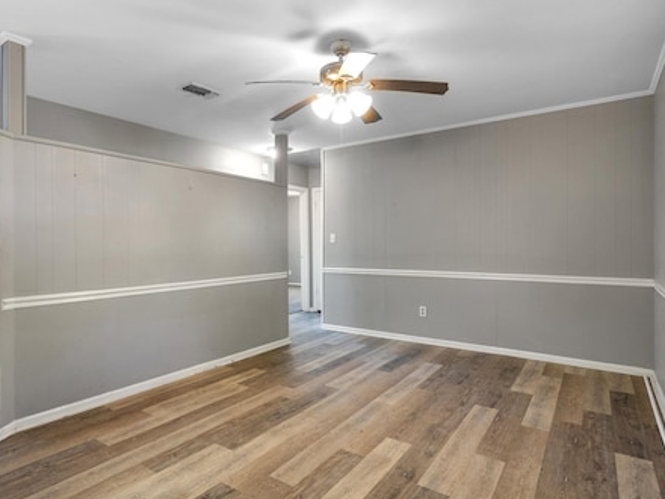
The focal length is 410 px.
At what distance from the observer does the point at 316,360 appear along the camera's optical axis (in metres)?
4.23

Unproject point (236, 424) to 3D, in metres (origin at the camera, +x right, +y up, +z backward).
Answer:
(-0.66, -1.17, -2.68)

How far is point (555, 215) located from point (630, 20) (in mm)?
2023

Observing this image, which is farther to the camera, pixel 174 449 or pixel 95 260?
pixel 95 260

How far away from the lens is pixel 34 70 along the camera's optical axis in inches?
114

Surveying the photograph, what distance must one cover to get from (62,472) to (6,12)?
2.62 m

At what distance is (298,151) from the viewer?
593 centimetres

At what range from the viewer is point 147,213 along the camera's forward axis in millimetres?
3240

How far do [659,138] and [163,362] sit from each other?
14.5ft

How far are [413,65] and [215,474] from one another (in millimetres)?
3023

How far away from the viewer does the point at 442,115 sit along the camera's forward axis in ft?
14.6

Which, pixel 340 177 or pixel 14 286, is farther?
pixel 340 177

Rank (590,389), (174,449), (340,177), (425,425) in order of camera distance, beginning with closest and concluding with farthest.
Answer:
1. (174,449)
2. (425,425)
3. (590,389)
4. (340,177)

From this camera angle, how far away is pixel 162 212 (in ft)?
11.1

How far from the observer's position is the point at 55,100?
139 inches

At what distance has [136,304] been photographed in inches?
124

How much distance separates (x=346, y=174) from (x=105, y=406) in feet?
12.9

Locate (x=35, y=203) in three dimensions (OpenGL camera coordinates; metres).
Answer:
(-1.99, 0.31, -2.49)

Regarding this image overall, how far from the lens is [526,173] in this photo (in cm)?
450

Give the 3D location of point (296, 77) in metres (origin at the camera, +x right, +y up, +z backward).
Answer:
(-0.31, 1.39, -3.29)

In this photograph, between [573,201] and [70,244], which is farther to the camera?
[573,201]

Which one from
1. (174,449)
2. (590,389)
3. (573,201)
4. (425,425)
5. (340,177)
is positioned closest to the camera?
(174,449)

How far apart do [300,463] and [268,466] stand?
177 millimetres
